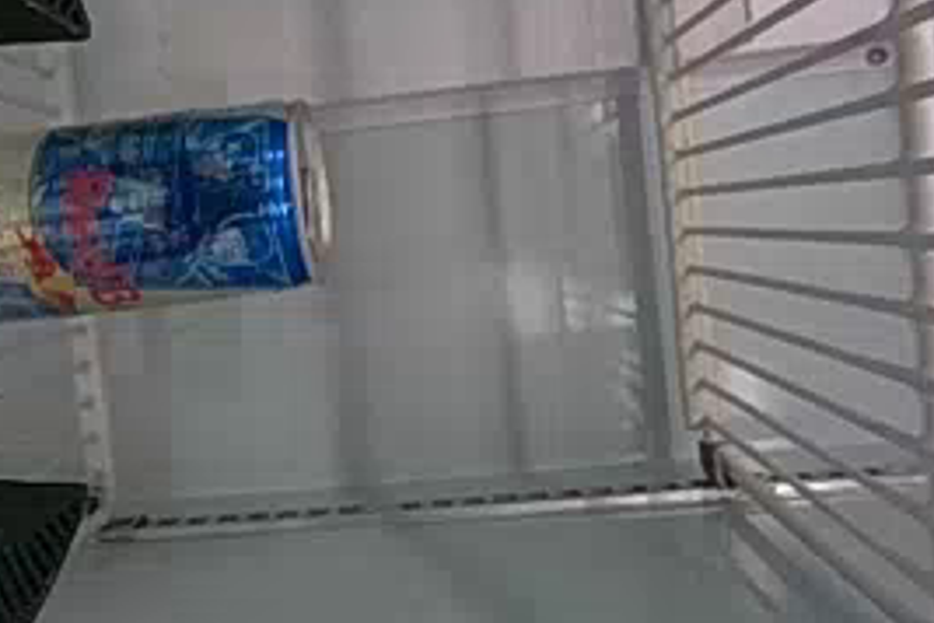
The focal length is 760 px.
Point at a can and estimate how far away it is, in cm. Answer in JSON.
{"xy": [159, 211], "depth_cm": 18.9}
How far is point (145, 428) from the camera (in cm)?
37.4
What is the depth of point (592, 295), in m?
0.362
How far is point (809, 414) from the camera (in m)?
0.349
